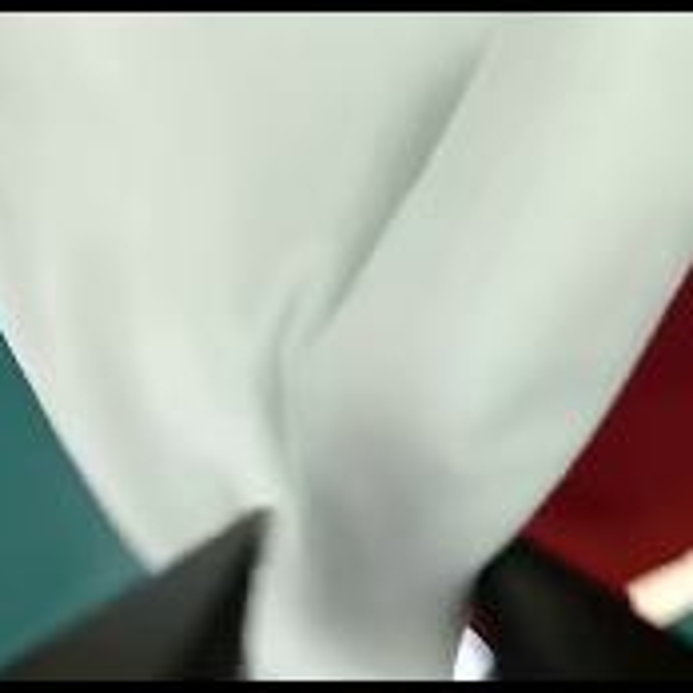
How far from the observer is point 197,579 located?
129mm

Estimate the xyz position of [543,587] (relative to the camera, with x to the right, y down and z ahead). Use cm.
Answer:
(3.1, 3.8, 14.3)

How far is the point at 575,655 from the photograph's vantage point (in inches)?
4.82

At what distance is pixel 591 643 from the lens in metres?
0.120

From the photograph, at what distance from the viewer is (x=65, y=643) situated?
10.7 cm

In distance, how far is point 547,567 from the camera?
15.0cm

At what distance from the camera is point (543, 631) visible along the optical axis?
136 mm

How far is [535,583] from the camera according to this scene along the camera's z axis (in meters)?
0.146

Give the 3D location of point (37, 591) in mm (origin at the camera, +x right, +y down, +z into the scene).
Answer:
(-158, 126, 457)

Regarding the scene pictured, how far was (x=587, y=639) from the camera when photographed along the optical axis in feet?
0.400

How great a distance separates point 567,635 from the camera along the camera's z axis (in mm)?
128
